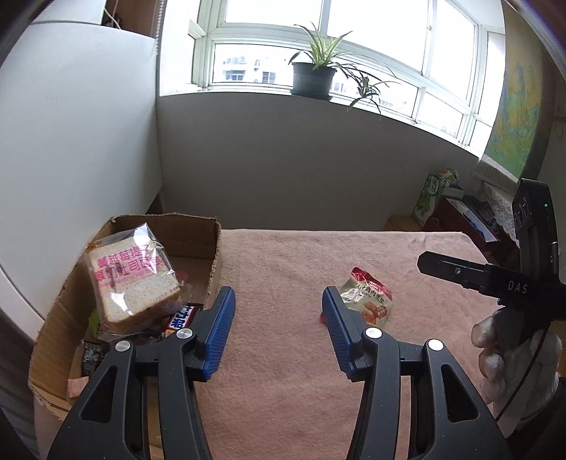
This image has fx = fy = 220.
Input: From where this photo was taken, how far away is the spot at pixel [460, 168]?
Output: 78.8 cm
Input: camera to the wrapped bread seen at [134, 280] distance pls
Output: 16.5 cm
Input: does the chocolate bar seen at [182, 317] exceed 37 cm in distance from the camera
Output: No
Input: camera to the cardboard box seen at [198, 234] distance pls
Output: 25.6 cm
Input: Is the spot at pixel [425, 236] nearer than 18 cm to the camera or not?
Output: No
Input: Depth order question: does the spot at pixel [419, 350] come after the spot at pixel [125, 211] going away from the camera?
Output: No
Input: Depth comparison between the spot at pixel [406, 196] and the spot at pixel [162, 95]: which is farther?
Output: The spot at pixel [406, 196]
